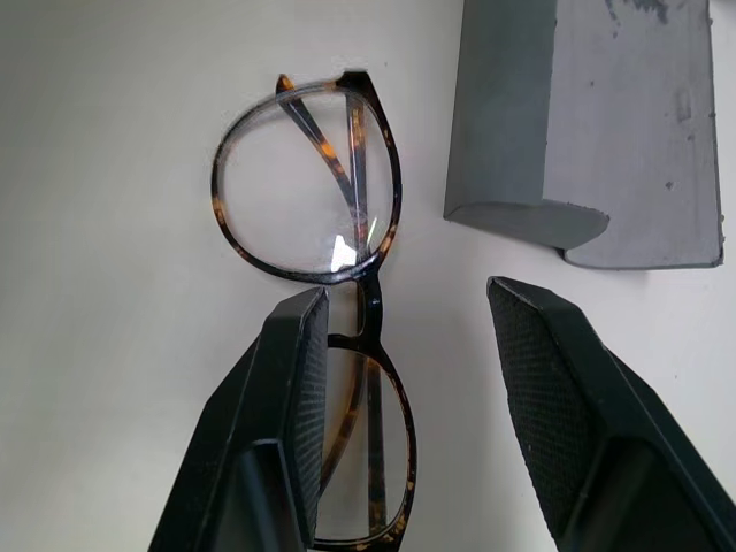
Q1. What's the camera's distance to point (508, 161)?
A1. Roughly 13.6 cm.

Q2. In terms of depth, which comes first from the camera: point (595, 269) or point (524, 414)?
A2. Point (524, 414).

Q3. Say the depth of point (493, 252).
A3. Roughly 16.1 cm.

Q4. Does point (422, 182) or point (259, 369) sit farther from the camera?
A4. Point (422, 182).

